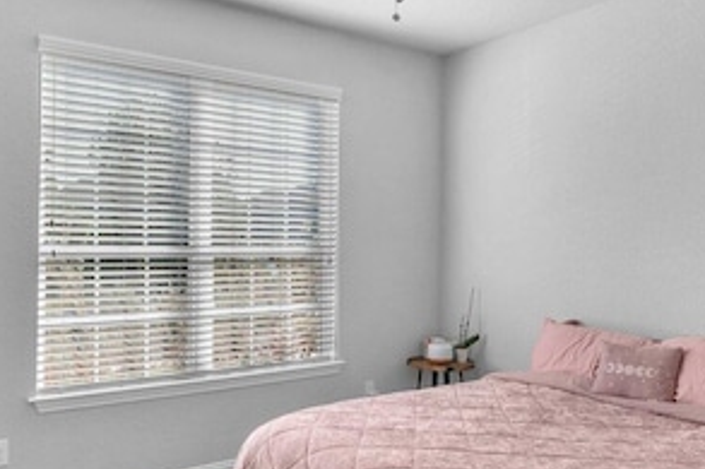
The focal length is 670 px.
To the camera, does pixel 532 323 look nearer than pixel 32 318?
No

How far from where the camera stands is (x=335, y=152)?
4.27 meters

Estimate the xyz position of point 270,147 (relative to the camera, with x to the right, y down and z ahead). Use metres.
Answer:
(-0.50, -0.52, 3.98)

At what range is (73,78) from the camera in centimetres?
327

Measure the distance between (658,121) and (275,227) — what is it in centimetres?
220

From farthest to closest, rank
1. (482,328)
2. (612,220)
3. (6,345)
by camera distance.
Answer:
(482,328)
(612,220)
(6,345)

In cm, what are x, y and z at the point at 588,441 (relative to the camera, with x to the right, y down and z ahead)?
(87, 77, 250)

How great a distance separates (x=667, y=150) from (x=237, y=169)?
2.34 meters

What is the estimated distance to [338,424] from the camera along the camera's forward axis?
2.54 meters

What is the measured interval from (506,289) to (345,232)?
1.11m

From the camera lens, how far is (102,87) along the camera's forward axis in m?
3.36

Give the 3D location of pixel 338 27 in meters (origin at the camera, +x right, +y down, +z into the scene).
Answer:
(-0.10, -1.31, 4.23)

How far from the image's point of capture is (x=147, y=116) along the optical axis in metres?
3.50

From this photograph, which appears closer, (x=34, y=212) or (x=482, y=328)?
(x=34, y=212)

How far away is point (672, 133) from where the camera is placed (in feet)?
11.6

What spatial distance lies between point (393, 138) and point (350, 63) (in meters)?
0.58

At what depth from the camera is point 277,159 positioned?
13.2 ft

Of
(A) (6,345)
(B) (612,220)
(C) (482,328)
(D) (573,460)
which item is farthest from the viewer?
(C) (482,328)

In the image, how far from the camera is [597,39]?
3865mm

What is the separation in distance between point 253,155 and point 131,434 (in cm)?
169

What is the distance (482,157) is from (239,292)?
189cm

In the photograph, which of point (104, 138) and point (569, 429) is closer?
point (569, 429)

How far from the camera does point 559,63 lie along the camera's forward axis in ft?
13.3
